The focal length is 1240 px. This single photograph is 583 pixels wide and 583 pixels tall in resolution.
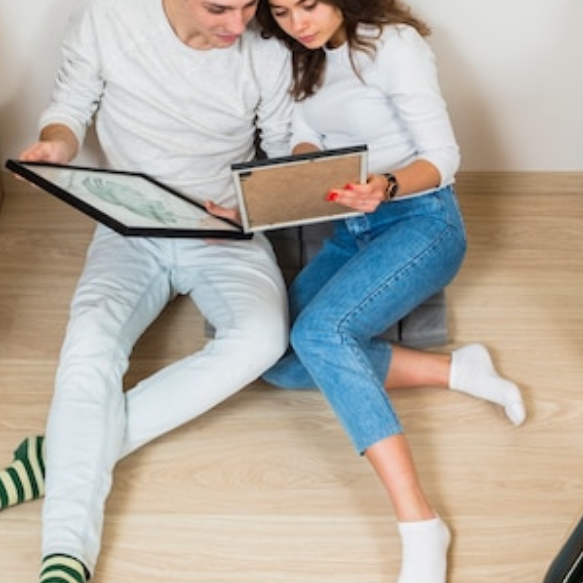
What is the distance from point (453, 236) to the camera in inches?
78.2

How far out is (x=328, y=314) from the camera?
6.20 ft

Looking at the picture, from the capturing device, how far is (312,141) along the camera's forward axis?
207 cm

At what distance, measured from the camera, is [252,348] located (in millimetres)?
1922

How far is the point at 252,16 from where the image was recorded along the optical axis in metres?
1.85

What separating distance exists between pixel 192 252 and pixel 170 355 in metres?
0.20

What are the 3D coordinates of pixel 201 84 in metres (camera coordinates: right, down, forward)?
(-0.15, -0.33, 1.98)

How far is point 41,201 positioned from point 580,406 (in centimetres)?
110

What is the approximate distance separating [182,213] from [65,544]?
0.54 metres

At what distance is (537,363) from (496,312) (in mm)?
138

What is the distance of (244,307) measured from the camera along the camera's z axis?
1.95 metres

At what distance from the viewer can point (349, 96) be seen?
1.99m

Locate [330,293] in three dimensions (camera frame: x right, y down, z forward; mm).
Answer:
(60, 2, 1924)

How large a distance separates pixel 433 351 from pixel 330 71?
509mm

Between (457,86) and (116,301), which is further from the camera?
(457,86)

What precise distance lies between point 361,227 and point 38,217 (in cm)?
71

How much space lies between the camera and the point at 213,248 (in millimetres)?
2035

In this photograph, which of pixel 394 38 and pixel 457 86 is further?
pixel 457 86

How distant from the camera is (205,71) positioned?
1.97 m

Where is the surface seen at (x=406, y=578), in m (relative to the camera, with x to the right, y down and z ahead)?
(0.16, 0.39, 1.74)
